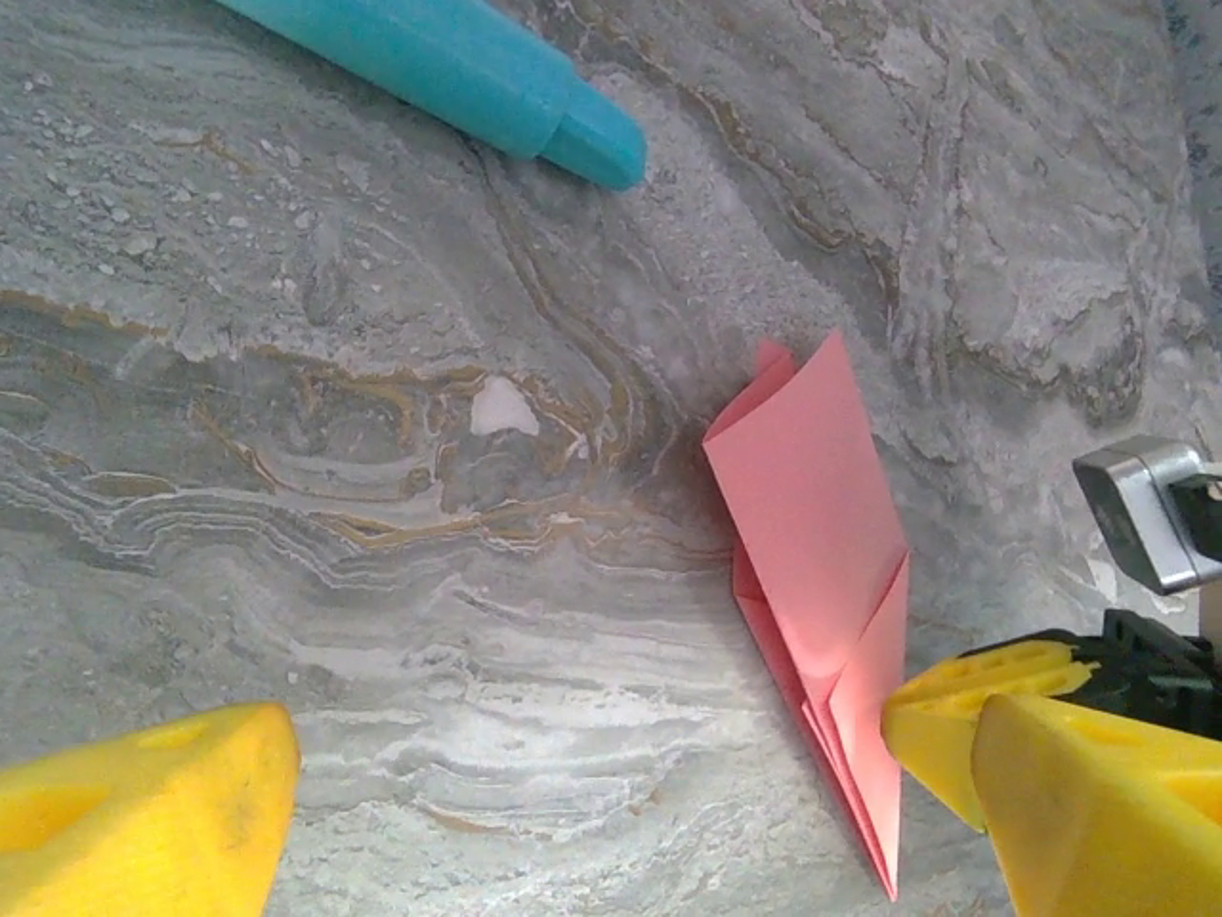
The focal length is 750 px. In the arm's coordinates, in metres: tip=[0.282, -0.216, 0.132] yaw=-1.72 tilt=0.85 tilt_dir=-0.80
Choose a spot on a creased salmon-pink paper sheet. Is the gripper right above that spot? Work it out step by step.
Creased salmon-pink paper sheet: at (821, 553)
Going straight down, the gripper lands at: (363, 673)
Gap right in the picture ≈ 0.153 m
Gap up in the picture ≈ 0.035 m
Picture right, in the arm's axes = (cos(yaw), sin(yaw)) = (cos(-1.72), sin(-1.72)) = (-0.149, -0.989)
Picture up, in the arm's axes = (-sin(yaw), cos(yaw)) = (0.989, -0.149)
Move = gap right × picture right + gap up × picture up = 0.153 × (-0.149, -0.989) + 0.035 × (0.989, -0.149) = (0.012, -0.157) m
Target = tip + move = (0.282, -0.216) + (0.012, -0.157) = (0.294, -0.373) m
Distance to move = √(0.012² + (-0.157)²) = 0.157 m
Lined up (within 0.02 m)? 0.157 ≥ 0.02, so no
